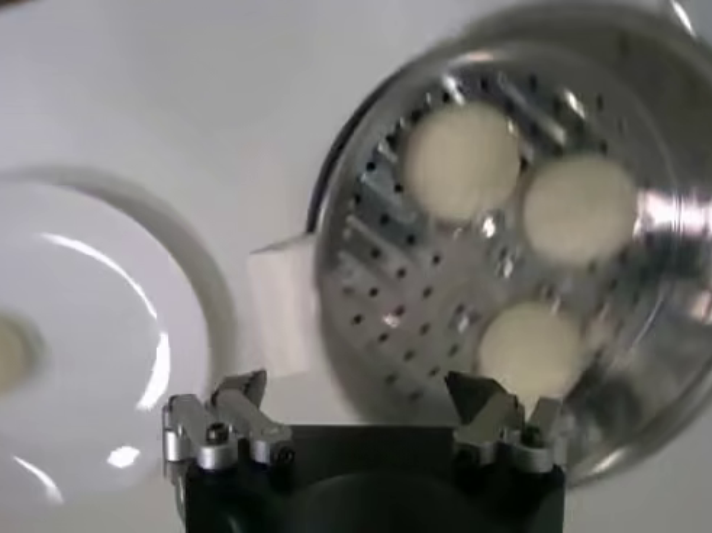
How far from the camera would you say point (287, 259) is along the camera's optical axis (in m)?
0.28

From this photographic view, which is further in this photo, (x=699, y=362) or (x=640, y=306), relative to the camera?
(x=640, y=306)

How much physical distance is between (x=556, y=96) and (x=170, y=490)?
20.89 inches

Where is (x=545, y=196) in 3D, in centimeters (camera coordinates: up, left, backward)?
(4.8, -13.1, -33.3)

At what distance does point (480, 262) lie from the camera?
35.6 centimetres

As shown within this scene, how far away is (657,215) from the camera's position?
1.211ft

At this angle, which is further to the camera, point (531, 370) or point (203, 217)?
point (203, 217)

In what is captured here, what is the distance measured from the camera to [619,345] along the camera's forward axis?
382 millimetres

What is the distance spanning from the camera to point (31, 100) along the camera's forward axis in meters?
0.41

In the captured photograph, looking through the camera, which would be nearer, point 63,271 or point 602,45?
point 602,45

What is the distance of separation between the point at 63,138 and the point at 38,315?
0.17 meters

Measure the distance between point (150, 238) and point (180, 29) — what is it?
18.9cm

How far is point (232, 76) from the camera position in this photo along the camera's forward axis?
433 millimetres

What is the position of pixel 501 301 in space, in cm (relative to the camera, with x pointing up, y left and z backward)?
(-2.7, -11.0, -36.5)

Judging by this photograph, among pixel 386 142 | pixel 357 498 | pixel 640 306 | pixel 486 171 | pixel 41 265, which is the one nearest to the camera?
pixel 357 498

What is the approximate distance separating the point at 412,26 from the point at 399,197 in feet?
0.70

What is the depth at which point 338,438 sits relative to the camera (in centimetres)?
16.2

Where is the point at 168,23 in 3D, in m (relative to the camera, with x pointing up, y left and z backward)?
(0.216, 0.167, -0.414)

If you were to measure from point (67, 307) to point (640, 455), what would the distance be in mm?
491

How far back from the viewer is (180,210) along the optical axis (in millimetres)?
451

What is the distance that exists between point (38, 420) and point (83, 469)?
0.227 ft

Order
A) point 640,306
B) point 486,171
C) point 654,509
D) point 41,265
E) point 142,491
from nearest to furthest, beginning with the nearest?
point 486,171
point 640,306
point 41,265
point 142,491
point 654,509

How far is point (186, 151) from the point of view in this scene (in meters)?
0.44
